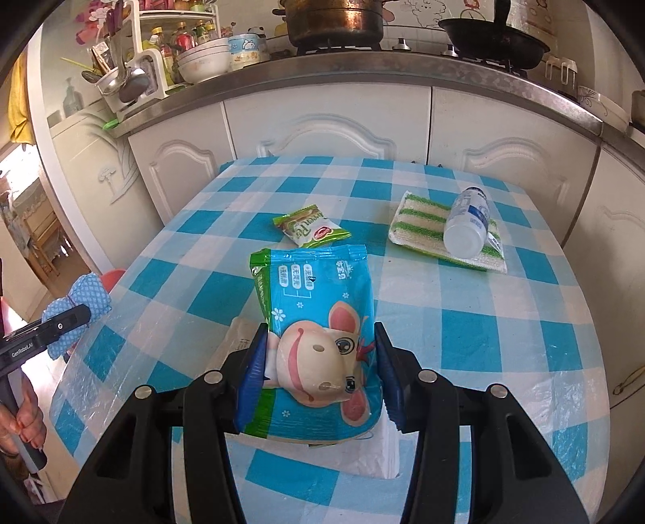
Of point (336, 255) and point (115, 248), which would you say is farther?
point (115, 248)

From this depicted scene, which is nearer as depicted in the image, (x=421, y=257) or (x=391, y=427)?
(x=391, y=427)

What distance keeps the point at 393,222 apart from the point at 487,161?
1.019ft

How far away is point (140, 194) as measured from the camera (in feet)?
2.26

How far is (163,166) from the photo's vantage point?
1.842 feet

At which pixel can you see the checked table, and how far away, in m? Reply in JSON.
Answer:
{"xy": [464, 330], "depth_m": 0.179}

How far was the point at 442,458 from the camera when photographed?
4.1cm

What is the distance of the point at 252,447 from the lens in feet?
0.42

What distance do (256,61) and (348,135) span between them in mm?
412

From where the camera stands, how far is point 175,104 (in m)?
0.40

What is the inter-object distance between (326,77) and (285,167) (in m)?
0.18

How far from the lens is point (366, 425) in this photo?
0.09 m

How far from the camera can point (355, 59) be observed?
29.2cm

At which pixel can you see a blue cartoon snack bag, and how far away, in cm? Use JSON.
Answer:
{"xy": [318, 322], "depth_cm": 11.1}

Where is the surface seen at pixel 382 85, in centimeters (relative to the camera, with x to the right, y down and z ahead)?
(10.0, -31.1, 33.4)

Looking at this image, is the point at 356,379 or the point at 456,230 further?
the point at 456,230

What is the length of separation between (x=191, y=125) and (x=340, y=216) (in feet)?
1.52

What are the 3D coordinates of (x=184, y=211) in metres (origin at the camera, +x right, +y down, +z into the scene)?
(-0.226, -0.089, 0.350)

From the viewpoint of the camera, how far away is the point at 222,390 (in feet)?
0.22
